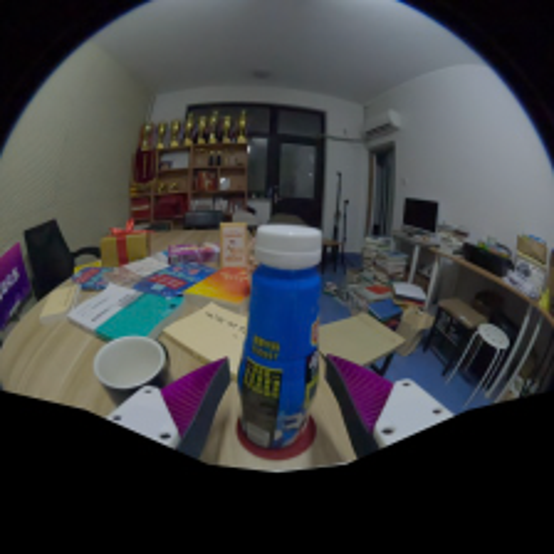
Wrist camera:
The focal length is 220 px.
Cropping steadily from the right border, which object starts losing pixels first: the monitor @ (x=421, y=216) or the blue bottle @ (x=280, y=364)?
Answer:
The monitor
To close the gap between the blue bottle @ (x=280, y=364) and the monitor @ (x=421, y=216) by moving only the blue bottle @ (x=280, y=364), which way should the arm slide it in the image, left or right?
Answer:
Right
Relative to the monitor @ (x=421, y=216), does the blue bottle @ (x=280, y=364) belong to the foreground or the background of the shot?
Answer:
The foreground
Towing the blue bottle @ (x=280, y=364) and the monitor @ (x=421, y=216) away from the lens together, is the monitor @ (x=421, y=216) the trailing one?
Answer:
No
